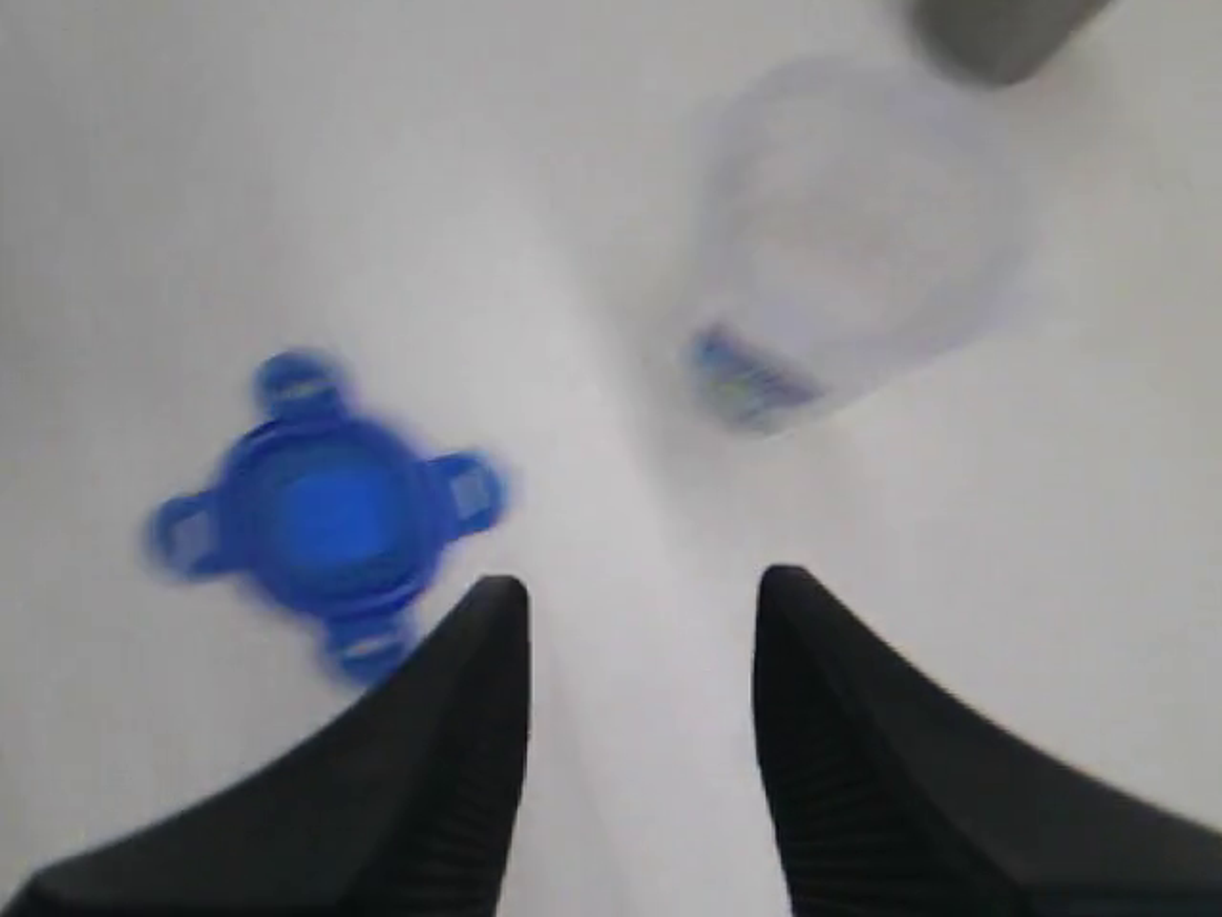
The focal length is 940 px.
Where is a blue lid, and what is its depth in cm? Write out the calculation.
Pixel: (325, 507)
Endpoints: (229, 453), (432, 578)
Size in pixels = sqrt((432 - 229)**2 + (578 - 453)**2) = 238 px
Actual size ~ 9.0 cm
Depth = focal length * actual size / size in pixels = 940 * 9.0 / 238 = 35.5 cm
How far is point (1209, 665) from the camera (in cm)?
38.6
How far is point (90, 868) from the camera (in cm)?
5.6
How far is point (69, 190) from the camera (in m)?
0.38
